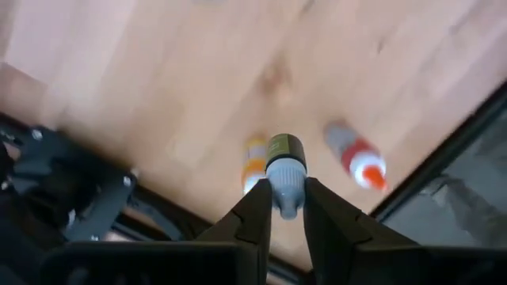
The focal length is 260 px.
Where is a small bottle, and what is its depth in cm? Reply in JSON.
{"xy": [363, 162], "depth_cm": 22.0}
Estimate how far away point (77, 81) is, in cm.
28.1
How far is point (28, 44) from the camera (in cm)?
26.6
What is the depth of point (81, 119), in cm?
29.7
